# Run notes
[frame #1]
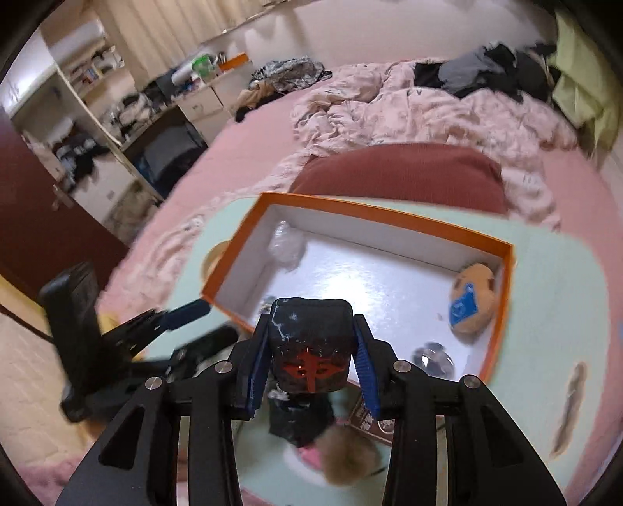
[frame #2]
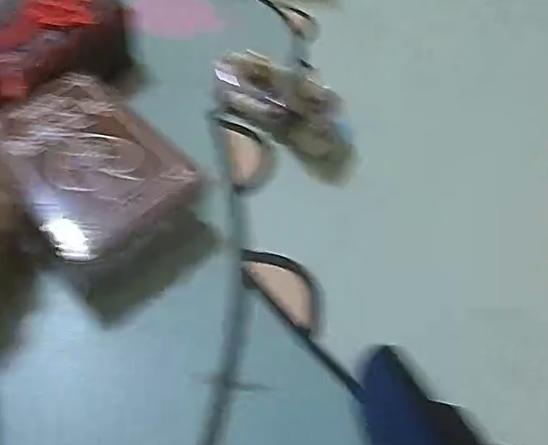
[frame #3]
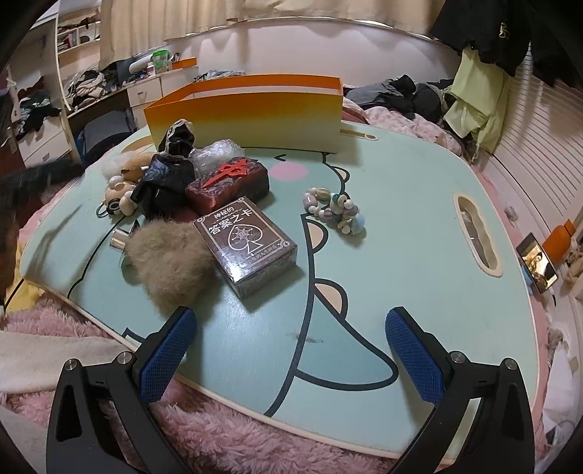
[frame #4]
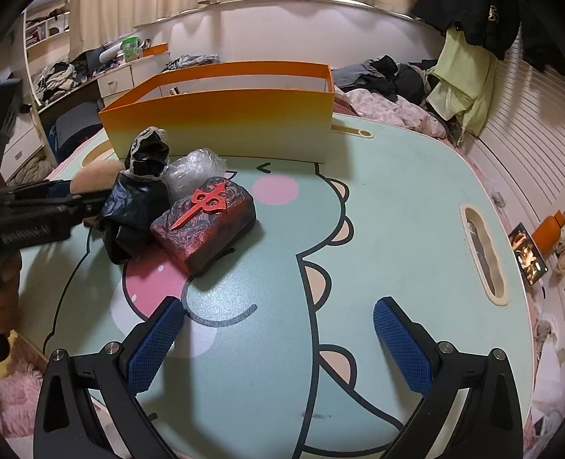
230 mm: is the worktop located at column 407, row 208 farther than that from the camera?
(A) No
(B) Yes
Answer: A
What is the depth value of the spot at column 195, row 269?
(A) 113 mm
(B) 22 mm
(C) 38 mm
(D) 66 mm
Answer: A
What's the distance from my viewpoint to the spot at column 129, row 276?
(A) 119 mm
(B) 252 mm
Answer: A
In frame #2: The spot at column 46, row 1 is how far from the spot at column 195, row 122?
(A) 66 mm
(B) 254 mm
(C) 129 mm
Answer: A
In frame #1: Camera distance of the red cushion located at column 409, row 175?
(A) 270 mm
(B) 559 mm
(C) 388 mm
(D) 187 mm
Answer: A
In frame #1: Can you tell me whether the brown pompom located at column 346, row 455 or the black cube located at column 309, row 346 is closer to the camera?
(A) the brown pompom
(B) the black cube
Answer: B
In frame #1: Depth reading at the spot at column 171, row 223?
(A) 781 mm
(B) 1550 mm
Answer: A
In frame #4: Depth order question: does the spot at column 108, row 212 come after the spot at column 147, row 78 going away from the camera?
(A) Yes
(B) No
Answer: B
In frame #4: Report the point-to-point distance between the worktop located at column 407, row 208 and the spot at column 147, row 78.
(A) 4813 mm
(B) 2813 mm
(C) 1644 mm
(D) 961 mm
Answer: C
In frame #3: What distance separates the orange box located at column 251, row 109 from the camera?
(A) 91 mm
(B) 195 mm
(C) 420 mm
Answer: B
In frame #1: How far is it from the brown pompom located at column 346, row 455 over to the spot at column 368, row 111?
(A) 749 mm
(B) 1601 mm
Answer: A
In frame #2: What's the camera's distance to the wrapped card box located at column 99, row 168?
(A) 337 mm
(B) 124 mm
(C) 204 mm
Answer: B
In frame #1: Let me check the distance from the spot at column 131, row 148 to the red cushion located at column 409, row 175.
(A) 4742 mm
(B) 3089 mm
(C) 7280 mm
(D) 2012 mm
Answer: D
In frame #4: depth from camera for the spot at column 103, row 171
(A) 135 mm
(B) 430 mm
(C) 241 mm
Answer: A
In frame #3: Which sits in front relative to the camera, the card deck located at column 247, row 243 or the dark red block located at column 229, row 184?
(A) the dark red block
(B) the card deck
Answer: B
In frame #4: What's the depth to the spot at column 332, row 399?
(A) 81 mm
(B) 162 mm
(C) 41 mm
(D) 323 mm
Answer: A
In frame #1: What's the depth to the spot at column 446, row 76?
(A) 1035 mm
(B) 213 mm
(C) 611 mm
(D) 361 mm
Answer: C
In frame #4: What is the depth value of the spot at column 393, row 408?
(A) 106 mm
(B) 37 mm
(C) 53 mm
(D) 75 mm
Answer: D
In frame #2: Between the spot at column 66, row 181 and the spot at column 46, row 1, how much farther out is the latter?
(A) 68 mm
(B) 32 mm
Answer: B
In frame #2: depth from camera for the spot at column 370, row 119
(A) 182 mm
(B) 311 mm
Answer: A
